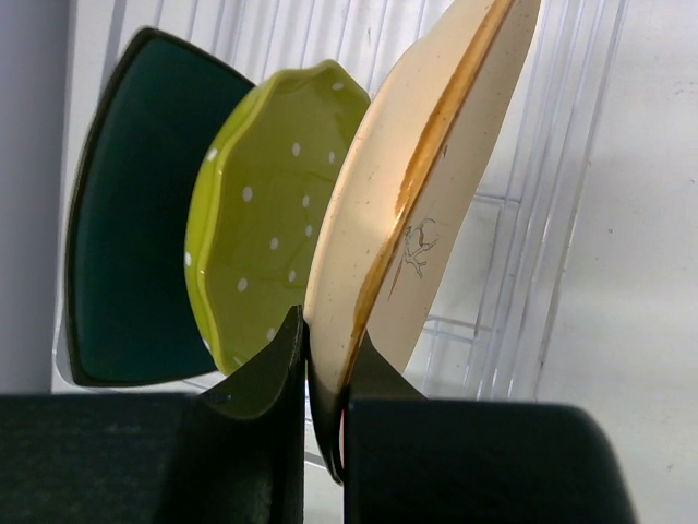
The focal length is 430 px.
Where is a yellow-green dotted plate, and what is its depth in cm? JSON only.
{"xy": [274, 209], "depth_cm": 23.0}
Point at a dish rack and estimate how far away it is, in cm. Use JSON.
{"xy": [522, 286], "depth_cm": 33.1}
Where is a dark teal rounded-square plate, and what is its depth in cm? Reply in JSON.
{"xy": [132, 218], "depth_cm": 19.7}
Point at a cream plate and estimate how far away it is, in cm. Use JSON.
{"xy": [398, 209], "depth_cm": 8.5}
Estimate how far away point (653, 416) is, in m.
0.31
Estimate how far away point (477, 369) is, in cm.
34.0
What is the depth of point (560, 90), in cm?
32.2
